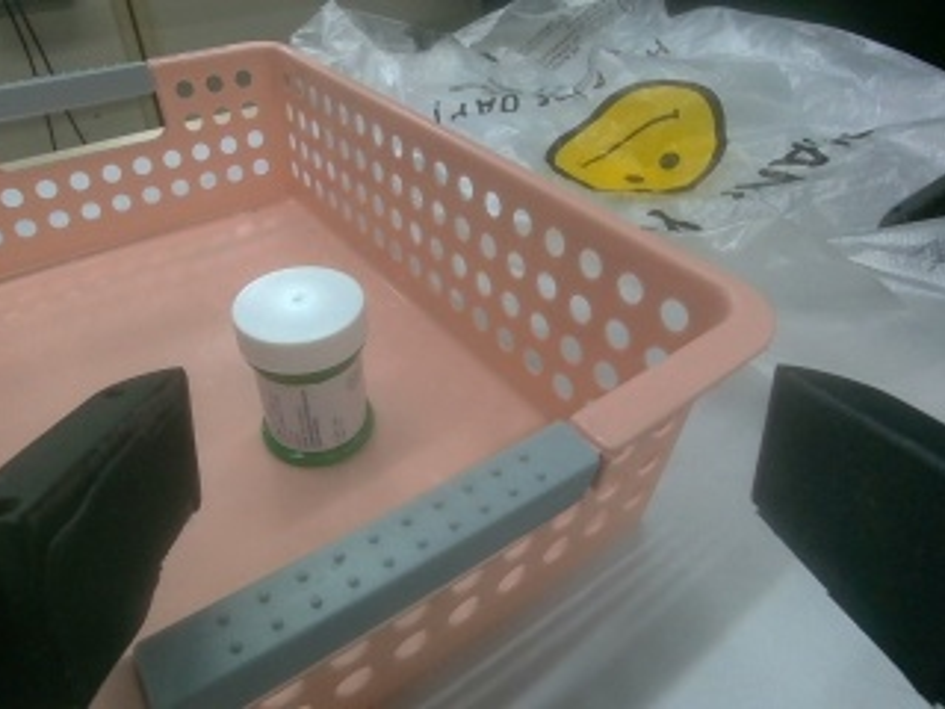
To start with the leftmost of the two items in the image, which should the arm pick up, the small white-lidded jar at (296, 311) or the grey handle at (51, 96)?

the grey handle

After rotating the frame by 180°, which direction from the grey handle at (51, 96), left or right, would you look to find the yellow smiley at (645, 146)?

left

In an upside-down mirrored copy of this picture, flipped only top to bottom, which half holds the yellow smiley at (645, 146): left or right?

right

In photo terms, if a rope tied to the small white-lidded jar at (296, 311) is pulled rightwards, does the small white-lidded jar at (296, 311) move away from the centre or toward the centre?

toward the centre

